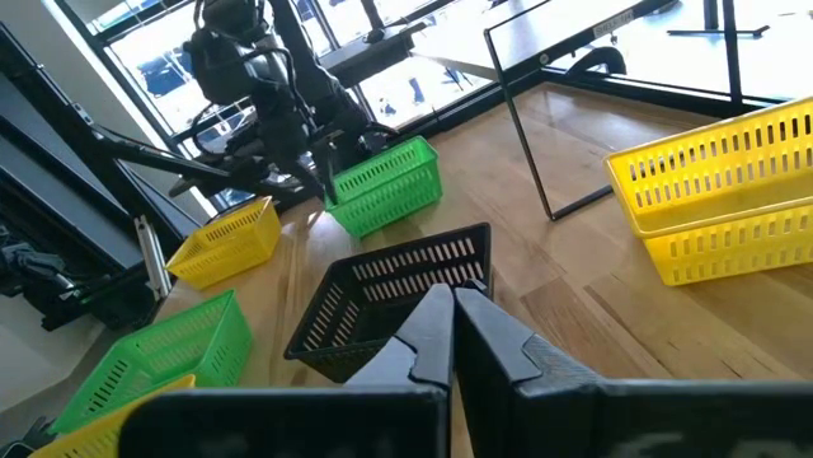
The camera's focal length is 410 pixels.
With the least rotation, the arm should get the yellow basket seen at (713, 185) off the edge of the image. Should the camera yaw right or left?
(1) left
(2) right
1
Scanning this image left to right, as in English, would you reach the yellow basket seen at (713, 185) before or after the centre?
(1) after
(2) before
1
